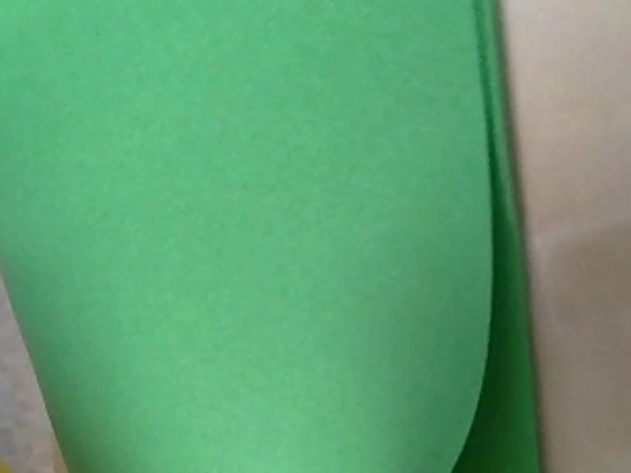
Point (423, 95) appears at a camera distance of 7 cm.
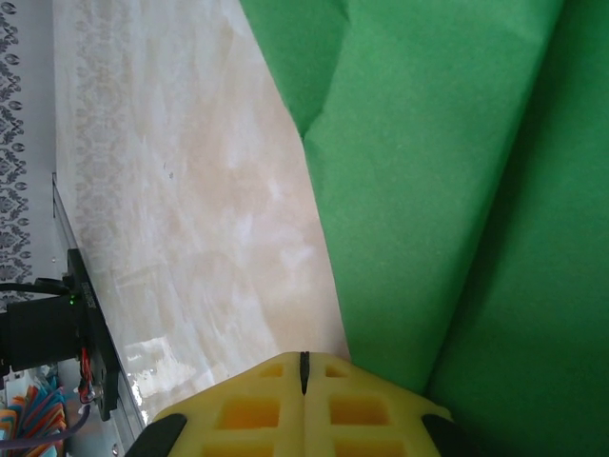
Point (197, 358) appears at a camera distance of 17 cm.
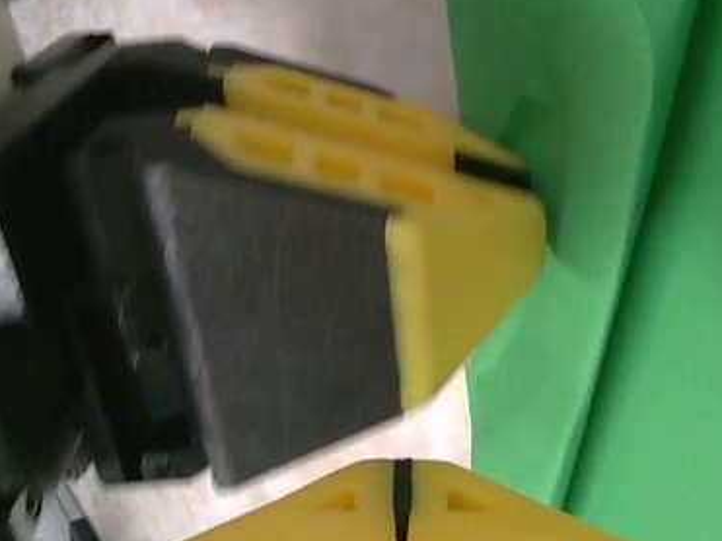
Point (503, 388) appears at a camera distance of 17 cm.
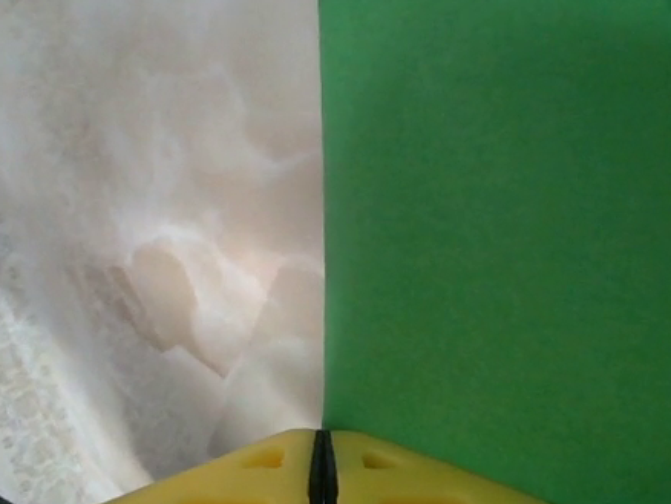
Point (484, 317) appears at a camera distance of 7 cm.
